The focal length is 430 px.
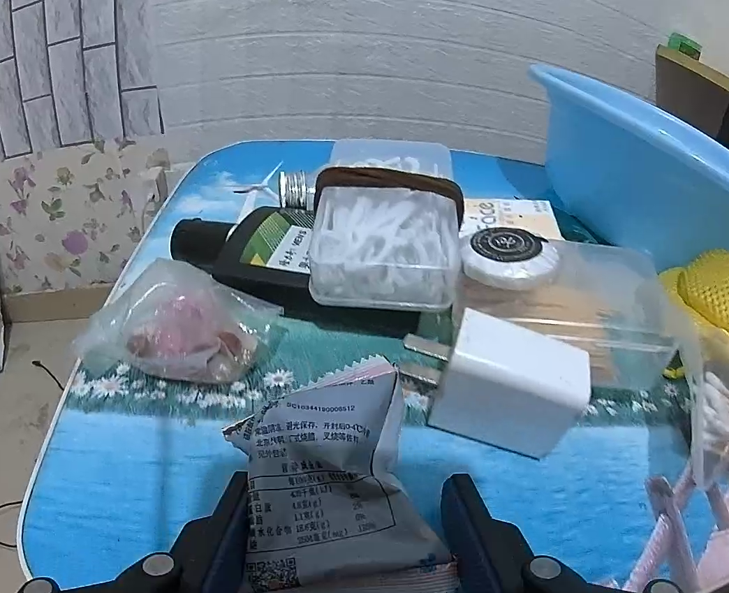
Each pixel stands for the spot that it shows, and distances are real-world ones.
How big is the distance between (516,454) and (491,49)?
70.6 cm

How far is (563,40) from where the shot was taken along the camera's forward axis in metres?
0.605

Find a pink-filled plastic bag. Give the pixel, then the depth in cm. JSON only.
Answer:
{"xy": [183, 332], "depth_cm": 14.3}

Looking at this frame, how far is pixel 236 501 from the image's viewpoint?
0.300ft

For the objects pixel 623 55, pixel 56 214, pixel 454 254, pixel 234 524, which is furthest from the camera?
pixel 56 214

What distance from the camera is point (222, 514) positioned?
3.34 inches

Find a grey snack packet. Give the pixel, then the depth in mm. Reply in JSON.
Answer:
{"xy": [340, 492], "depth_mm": 101}

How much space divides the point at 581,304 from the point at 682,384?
9.2cm

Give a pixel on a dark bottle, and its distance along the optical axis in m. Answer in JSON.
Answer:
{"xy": [249, 251], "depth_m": 0.177}

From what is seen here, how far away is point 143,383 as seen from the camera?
0.485 ft

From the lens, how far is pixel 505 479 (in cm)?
12.9

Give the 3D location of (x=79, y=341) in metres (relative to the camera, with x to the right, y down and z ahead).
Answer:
(-0.118, 0.014, 0.149)

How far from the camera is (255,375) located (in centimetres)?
15.6

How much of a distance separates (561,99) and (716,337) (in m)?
0.171

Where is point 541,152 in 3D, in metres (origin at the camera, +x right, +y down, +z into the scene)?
(0.344, -0.294, 0.762)

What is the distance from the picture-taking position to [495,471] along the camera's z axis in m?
0.131

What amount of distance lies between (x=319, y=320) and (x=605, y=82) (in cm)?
80.0

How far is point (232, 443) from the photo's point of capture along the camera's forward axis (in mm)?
128

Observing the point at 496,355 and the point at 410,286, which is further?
the point at 410,286

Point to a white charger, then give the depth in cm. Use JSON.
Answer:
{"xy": [511, 384], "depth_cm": 11.8}

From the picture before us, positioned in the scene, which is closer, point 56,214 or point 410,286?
point 410,286
